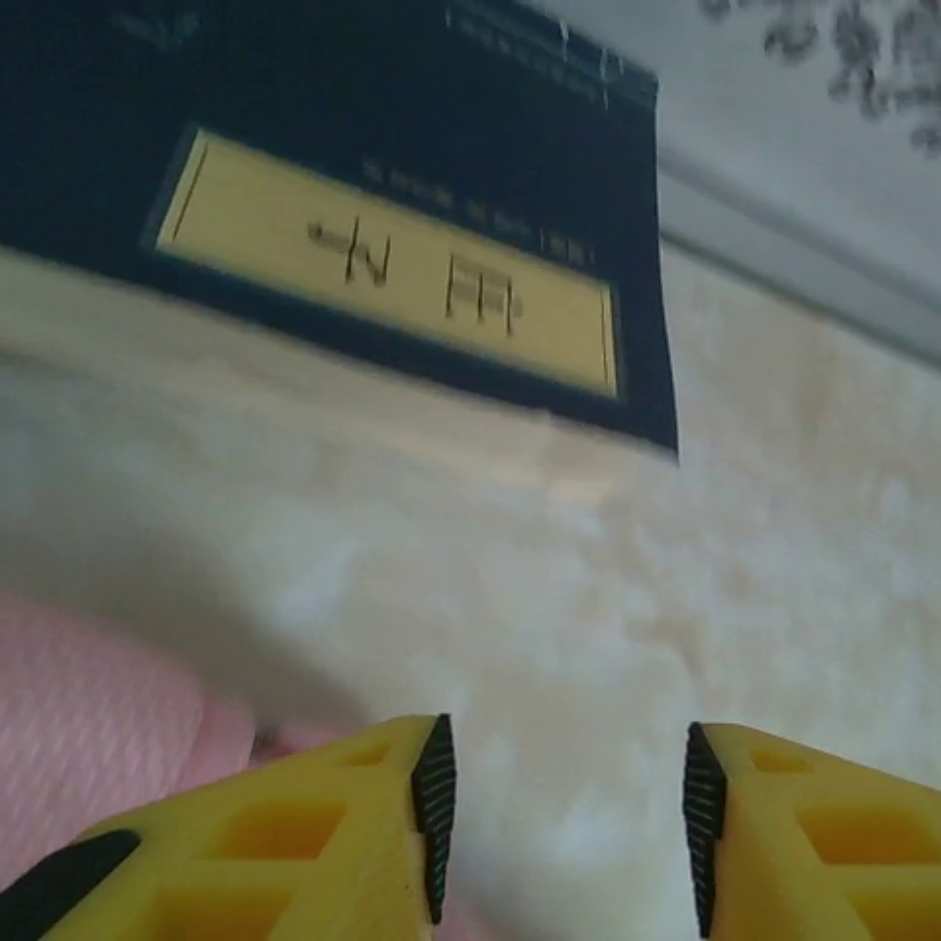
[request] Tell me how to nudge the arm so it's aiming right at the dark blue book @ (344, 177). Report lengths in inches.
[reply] 1.8 inches to the left, 2.3 inches up
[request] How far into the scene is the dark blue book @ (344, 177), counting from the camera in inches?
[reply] 6.2 inches
